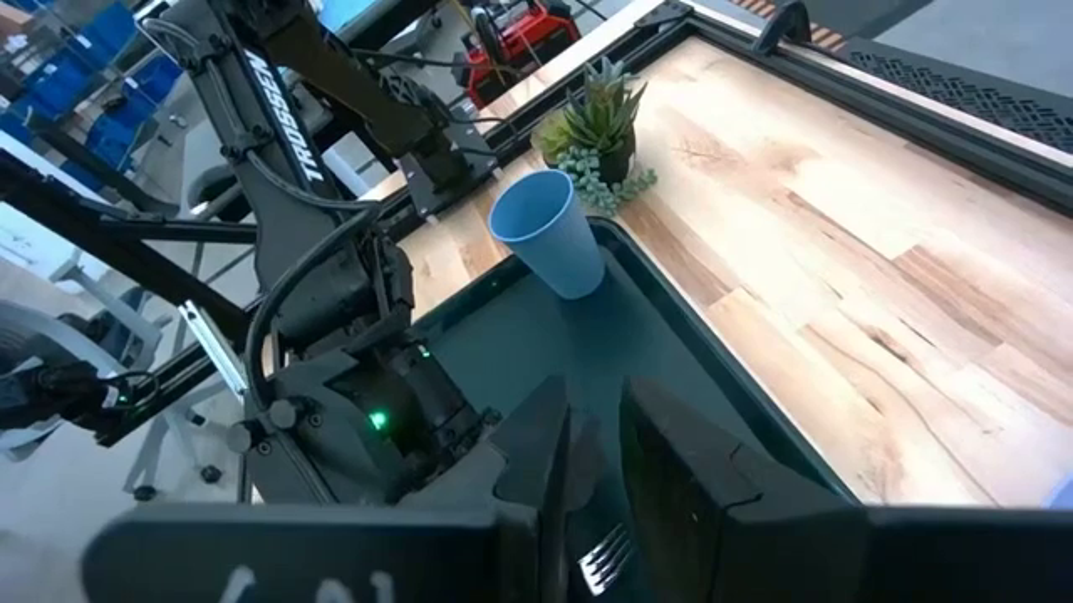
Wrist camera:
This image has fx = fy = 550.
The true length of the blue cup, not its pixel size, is 121 millimetres.
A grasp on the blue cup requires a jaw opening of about 69 millimetres.
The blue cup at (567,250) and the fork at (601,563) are 247 millimetres apart.
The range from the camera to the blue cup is 475 millimetres.
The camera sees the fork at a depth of 371 millimetres.
